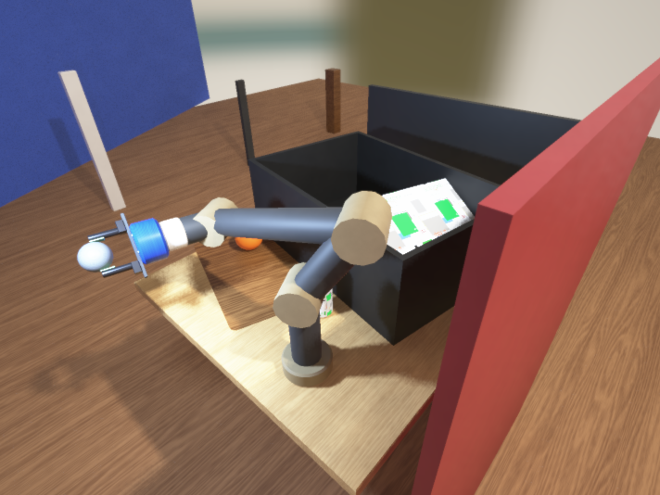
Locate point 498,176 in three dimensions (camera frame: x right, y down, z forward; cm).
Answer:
(53.3, -22.4, 119.9)

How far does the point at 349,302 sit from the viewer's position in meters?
0.88

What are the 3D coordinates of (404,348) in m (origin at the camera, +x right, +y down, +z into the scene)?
(0.155, 0.208, 0.782)

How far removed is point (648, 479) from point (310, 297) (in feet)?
4.72

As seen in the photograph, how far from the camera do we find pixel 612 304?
6.301ft

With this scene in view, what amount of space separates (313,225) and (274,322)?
359 millimetres

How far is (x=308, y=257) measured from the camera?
38.19 inches

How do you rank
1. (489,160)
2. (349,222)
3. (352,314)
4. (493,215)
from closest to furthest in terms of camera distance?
(493,215) < (349,222) < (352,314) < (489,160)

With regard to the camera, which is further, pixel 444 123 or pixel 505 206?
pixel 444 123

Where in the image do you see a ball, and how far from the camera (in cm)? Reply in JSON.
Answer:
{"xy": [95, 257], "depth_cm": 68.7}

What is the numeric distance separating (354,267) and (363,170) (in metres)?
0.57

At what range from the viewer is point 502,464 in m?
1.29

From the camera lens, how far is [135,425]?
143.8 cm

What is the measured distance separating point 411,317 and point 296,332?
254mm

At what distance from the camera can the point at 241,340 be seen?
2.652ft

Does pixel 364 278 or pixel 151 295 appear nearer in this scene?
pixel 364 278

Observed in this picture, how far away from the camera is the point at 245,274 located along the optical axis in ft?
3.26

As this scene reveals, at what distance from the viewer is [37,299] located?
2.04m
